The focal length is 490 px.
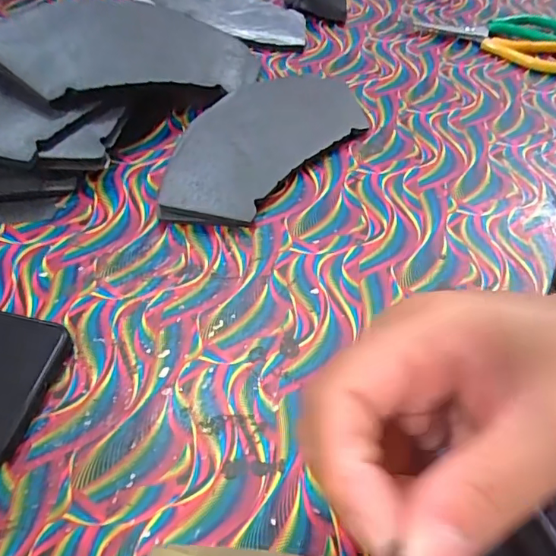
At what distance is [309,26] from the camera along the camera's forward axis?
0.517 m

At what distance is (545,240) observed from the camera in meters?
0.349

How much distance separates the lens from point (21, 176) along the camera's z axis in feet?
1.082

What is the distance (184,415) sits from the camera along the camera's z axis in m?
0.249

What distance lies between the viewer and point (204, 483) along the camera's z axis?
22.8 cm

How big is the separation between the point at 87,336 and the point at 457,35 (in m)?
0.492

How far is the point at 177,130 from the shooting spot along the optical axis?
401mm

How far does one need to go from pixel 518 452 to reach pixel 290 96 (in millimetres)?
356

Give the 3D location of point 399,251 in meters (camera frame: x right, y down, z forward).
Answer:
(0.082, -0.018, 0.334)

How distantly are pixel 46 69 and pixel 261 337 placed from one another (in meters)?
0.239

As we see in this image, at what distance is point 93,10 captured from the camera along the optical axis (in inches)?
14.77

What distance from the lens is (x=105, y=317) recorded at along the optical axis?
0.936 feet

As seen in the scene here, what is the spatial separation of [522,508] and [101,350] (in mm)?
222

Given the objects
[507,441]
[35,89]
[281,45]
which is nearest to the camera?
[507,441]

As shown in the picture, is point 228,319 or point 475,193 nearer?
point 228,319

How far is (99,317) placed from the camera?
0.285 meters

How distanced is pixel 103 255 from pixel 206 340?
95 millimetres

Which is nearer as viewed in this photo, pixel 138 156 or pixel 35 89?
pixel 35 89

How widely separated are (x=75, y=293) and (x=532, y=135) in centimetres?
39.4

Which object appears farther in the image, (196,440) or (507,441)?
(196,440)

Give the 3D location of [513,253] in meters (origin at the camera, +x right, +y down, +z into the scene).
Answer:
(0.161, -0.016, 0.339)

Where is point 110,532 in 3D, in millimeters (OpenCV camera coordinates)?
(-76, 115, 212)

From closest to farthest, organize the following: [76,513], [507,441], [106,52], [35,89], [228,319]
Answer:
[507,441] < [76,513] < [228,319] < [35,89] < [106,52]
